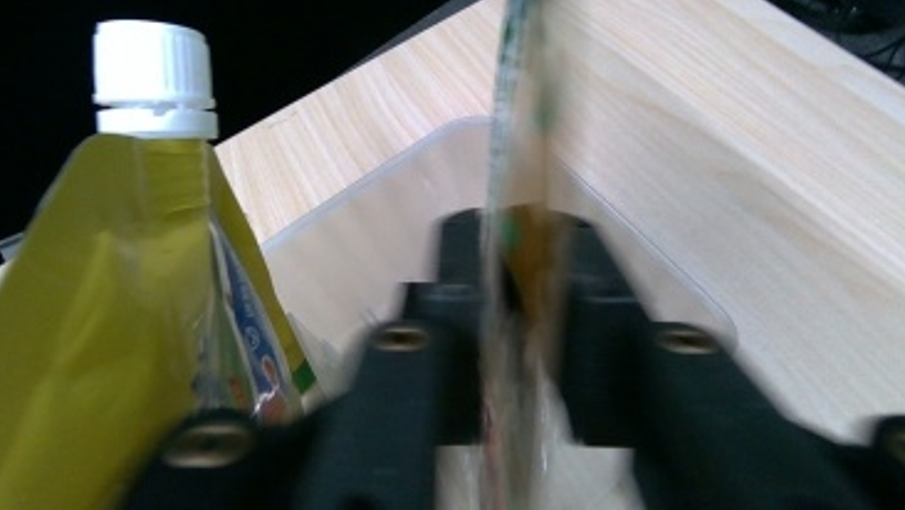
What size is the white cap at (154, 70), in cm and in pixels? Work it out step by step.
True size: about 2.2 cm
Edges: (154, 21), (154, 137)
Apparent size = 137 - 21 = 116 px
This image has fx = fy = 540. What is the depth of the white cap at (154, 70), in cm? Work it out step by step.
Depth = focal length * true size / apparent size = 540 * 2.2 / 116 = 10.2 cm
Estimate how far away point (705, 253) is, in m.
0.266
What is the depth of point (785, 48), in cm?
32.2
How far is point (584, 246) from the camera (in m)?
0.092
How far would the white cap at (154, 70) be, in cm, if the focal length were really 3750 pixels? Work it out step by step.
Depth = focal length * true size / apparent size = 3750 * 2.2 / 116 = 71.1 cm
